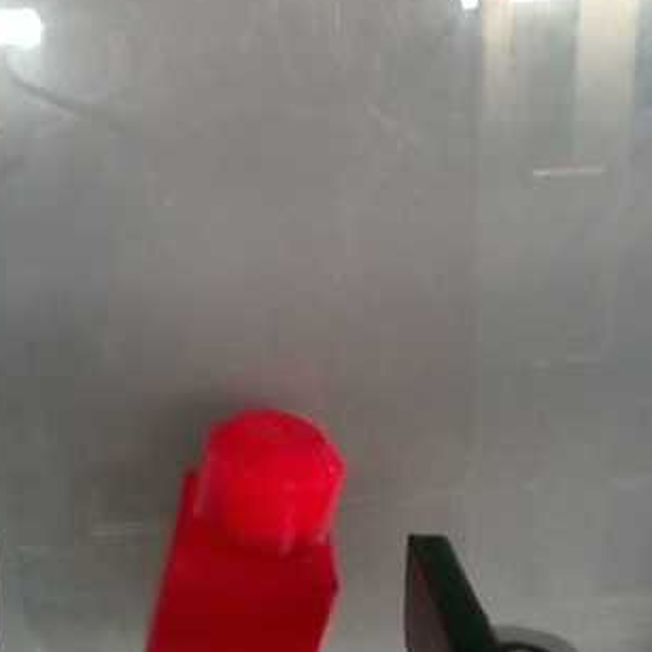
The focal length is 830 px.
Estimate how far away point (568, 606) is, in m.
0.185
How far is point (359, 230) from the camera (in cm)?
16.3
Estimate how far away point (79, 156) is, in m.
0.160
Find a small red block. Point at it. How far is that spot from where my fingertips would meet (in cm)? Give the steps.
Where the fingertips would meet: at (199, 594), depth ≈ 16.4 cm
Small red block: at (241, 612), depth ≈ 14.4 cm
Forward = object depth - fingertip depth = 14.4 - 16.4 = -2.0 cm
Right of the fingertips ≈ 0.9 cm
Down from the fingertips ≈ -0.4 cm
Distance = √(forward² + right² + down²) = √((-2.0)² + 0.9² + (-0.4)²) = 2.2 cm
